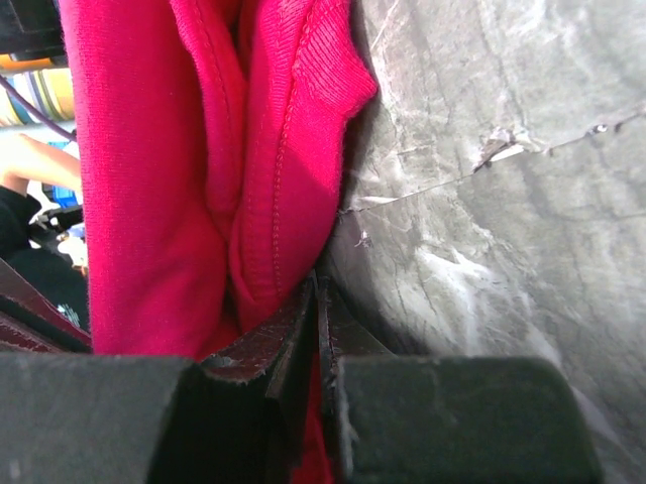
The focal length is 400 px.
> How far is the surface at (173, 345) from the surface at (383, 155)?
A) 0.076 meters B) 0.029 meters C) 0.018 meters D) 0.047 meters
A
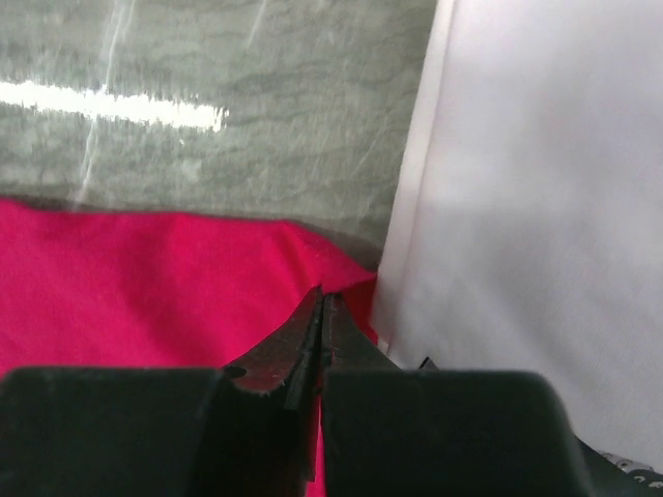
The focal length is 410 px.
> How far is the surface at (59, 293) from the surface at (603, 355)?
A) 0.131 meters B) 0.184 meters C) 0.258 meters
B
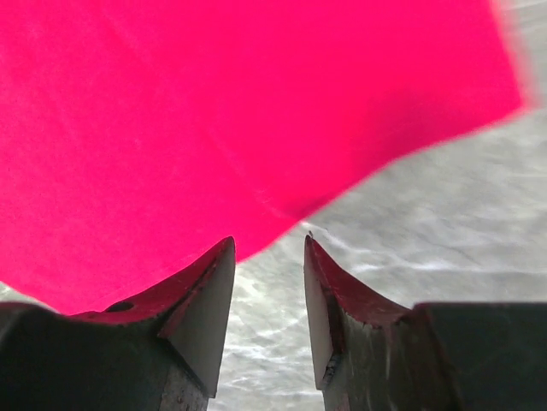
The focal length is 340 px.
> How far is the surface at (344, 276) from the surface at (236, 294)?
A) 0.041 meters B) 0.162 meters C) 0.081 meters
B
